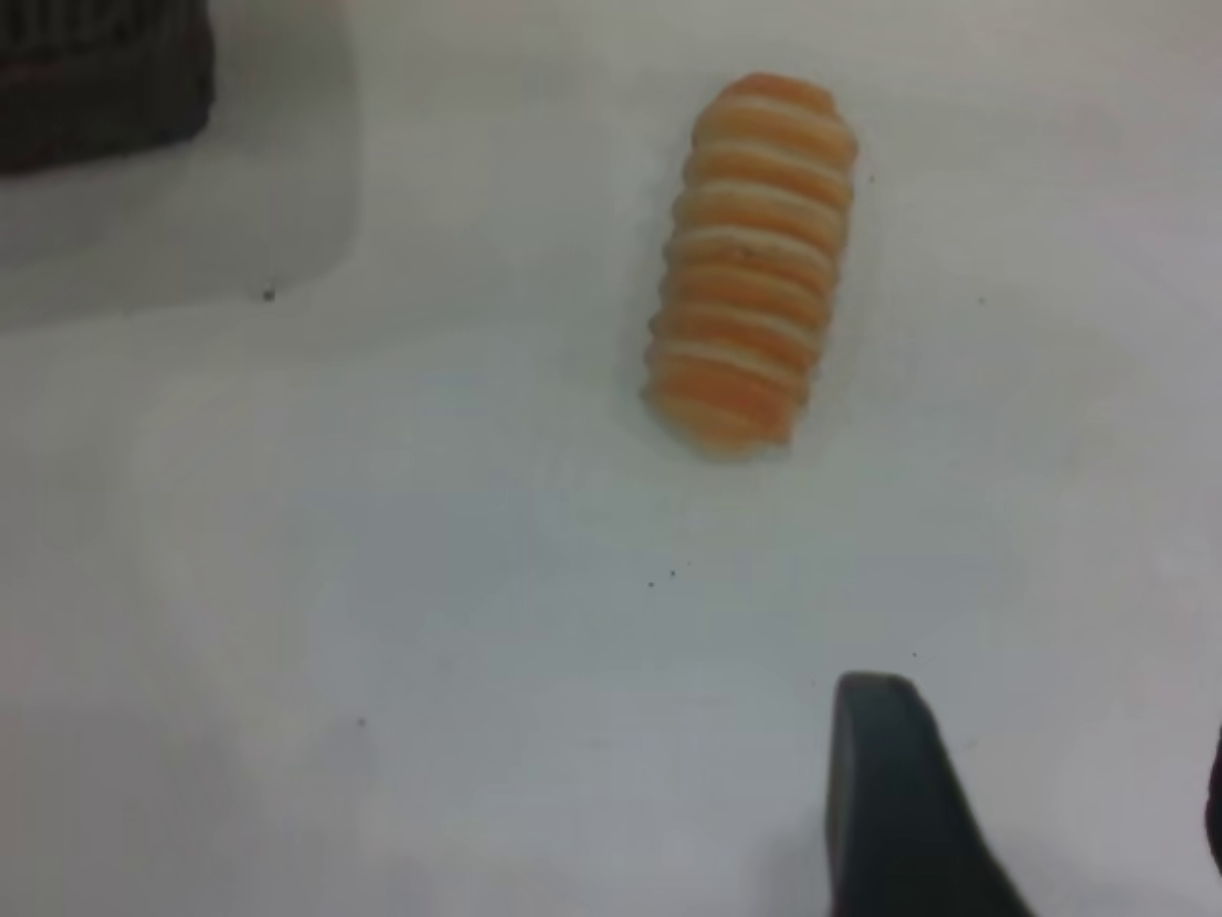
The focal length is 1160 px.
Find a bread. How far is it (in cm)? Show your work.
Position in the image: (749, 258)
Edge pixels: (712, 452), (790, 80)
Size in the image = √((790 - 712)² + (452 - 80)²) = 380 px
Physical size ≈ 14.5 cm
Distance = focal length · physical size / size in the image = 1160 · 14.5 / 380 = 44.3 cm
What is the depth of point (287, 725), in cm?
41.1
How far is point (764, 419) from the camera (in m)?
0.401
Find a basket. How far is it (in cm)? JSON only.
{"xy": [96, 86], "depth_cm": 45.4}
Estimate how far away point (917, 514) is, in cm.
42.0
